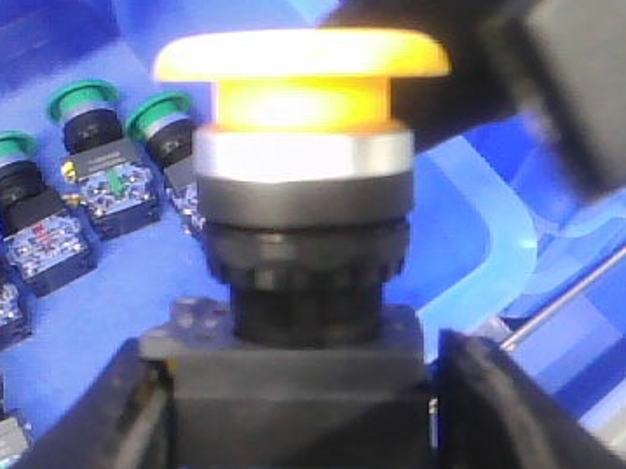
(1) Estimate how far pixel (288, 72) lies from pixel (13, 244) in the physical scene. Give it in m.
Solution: approx 0.340 m
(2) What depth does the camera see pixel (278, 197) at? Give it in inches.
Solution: Its depth is about 3.9 in.
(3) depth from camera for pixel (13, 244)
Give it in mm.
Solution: Roughly 405 mm.
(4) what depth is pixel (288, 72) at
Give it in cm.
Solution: Looks like 9.5 cm.
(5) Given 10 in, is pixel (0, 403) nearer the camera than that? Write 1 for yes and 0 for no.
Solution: 0
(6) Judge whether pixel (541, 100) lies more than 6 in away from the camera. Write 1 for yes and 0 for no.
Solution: 0
